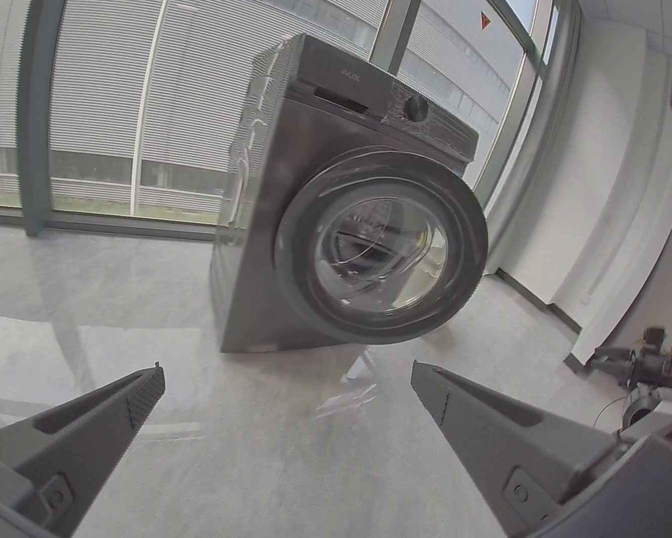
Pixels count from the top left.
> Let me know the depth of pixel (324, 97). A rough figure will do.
Maybe 42 centimeters.
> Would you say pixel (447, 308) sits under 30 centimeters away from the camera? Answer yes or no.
no
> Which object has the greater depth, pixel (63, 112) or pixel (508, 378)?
Pixel (508, 378).
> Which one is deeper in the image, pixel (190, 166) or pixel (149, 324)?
Pixel (190, 166).
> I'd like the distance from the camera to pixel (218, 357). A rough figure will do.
Looks like 72 centimeters.
